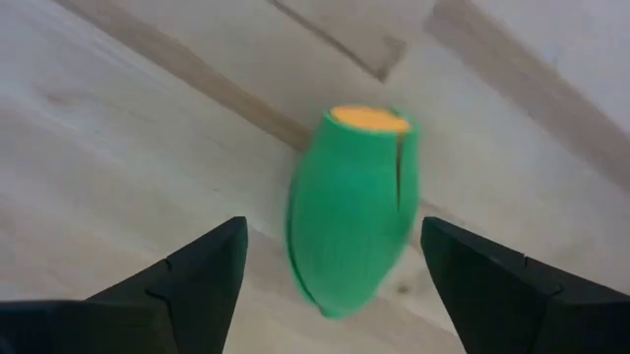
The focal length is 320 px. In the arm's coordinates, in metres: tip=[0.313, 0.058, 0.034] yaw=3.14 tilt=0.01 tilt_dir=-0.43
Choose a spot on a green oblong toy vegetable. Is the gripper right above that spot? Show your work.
Green oblong toy vegetable: at (353, 210)
Going straight down, the gripper lands at: (344, 227)
Gap right in the image ≈ 0.003 m
Gap up in the image ≈ 0.006 m
Image right, in the arm's axes = (cos(yaw), sin(yaw)) = (cos(3.14), sin(3.14)) = (-1.000, 0.002)
Image up, in the arm's axes = (-sin(yaw), cos(yaw)) = (-0.002, -1.000)
Move = gap right × image right + gap up × image up = 0.003 × (-1.000, 0.002) + 0.006 × (-0.002, -1.000) = (-0.003, -0.006) m
Target = tip + move = (0.313, 0.058) + (-0.003, -0.006) = (0.310, 0.052) m
Length of the move = √((-0.003)² + (-0.006)²) = 0.007 m
Lined up (within 0.02 m)? 0.007 < 0.02, so yes
